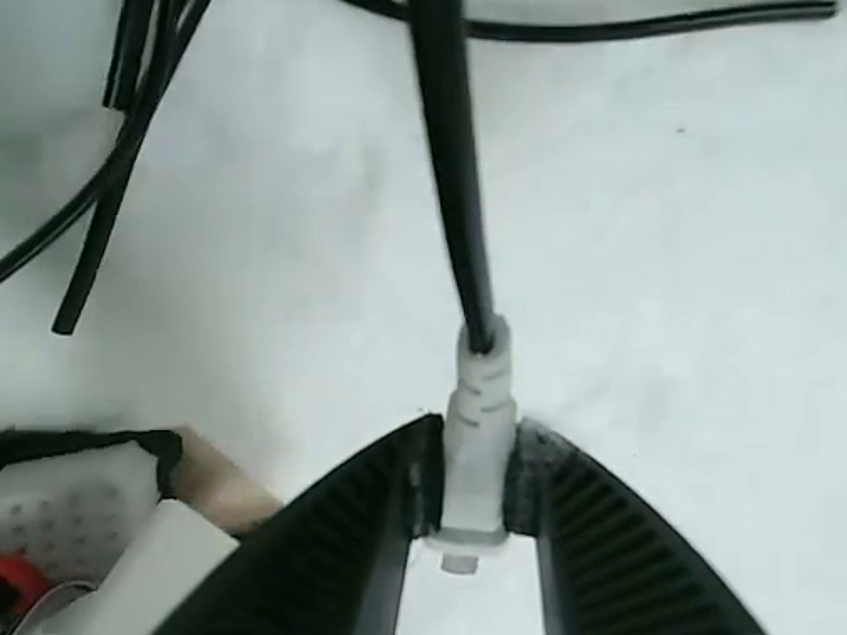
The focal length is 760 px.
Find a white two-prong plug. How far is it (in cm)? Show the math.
Location: (474, 440)
Edges: (445, 441), (513, 449)
Size in pixels = sqrt((513 - 445)**2 + (449 - 441)**2) = 68 px
Physical size ~ 1.1 cm
Distance from the camera = focal length * physical size / size in pixels = 760 * 1.1 / 68 = 12.3 cm
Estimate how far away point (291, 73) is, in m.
0.164
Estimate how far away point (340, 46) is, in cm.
16.0
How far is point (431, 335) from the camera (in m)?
0.194
